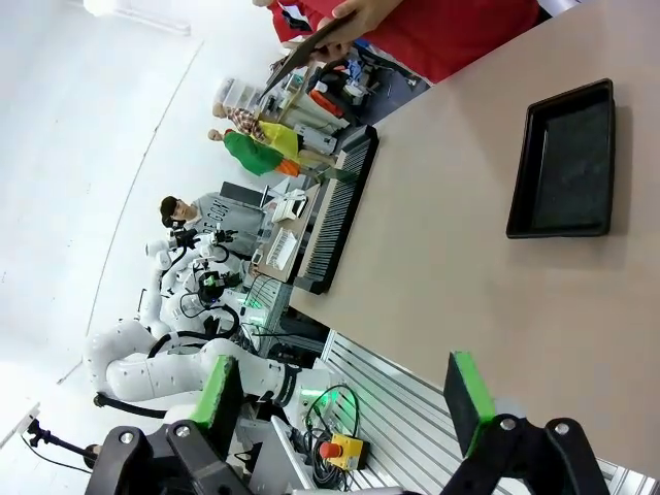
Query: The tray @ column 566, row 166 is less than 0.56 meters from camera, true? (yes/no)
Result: yes
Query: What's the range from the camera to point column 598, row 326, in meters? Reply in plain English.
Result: The camera's distance to point column 598, row 326 comes out to 0.28 meters.
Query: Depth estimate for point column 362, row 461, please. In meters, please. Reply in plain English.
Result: Point column 362, row 461 has a depth from the camera of 0.79 meters.
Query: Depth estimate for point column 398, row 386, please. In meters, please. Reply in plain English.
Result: The camera sees point column 398, row 386 at a depth of 0.79 meters.
